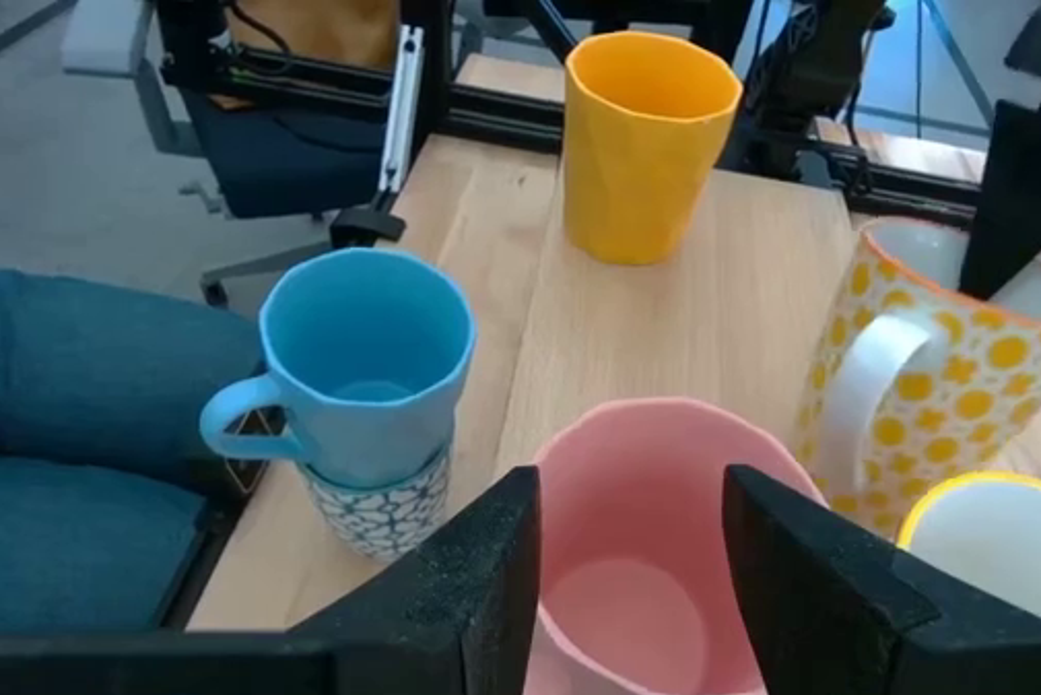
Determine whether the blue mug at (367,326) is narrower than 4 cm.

No.

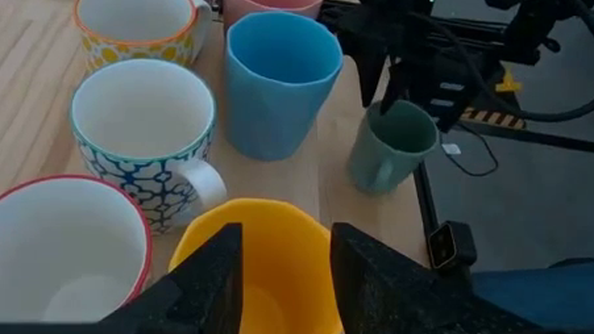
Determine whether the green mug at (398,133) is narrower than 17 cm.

Yes.

